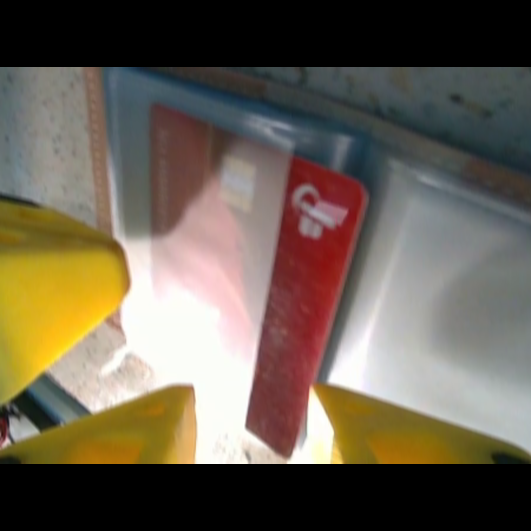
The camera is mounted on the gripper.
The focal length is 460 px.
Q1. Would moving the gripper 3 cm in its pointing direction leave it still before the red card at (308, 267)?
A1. No.

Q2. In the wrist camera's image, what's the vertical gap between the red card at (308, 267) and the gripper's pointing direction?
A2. Up by 2.5 cm.

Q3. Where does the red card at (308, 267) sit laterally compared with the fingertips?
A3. Right by 1.2 cm.

